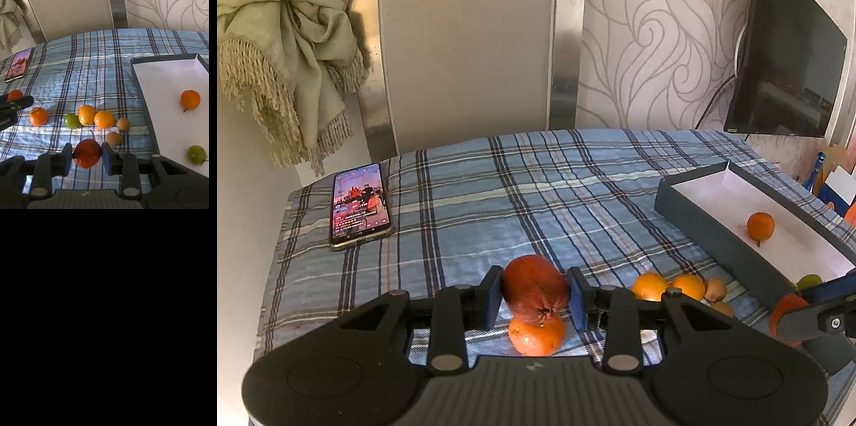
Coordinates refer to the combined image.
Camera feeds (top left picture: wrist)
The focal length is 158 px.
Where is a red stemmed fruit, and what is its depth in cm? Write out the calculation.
Location: (87, 153)
Endpoints: (77, 164), (98, 142)
Size in pixels = sqrt((98 - 77)^2 + (164 - 142)^2) = 30 px
Real size: about 2.6 cm
Depth = focal length * real size / size in pixels = 158 * 2.6 / 30 = 13.7 cm
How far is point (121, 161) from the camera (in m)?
0.092
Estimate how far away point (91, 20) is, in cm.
51.7
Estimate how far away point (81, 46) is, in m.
0.448
